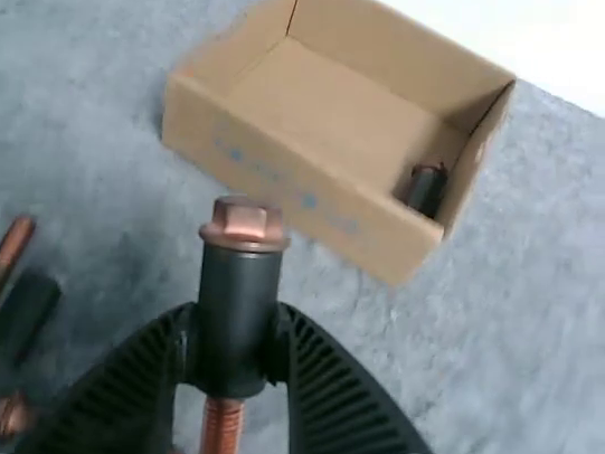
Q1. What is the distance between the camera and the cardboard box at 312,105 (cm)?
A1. Along the camera's viewing axis, the cardboard box at 312,105 is 32.9 centimeters out.

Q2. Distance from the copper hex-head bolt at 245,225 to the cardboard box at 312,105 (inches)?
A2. As the crow flies, the cardboard box at 312,105 to the copper hex-head bolt at 245,225 is 9.1 inches.

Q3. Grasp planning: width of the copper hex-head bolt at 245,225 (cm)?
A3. The real-world width of the copper hex-head bolt at 245,225 is close to 1.2 centimeters.

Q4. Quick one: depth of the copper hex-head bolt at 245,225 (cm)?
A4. Seen from the camera, the copper hex-head bolt at 245,225 lies at a depth of 11.3 centimeters.

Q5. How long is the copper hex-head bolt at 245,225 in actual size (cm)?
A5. The physical length of the copper hex-head bolt at 245,225 comes to roughly 1.7 centimeters.

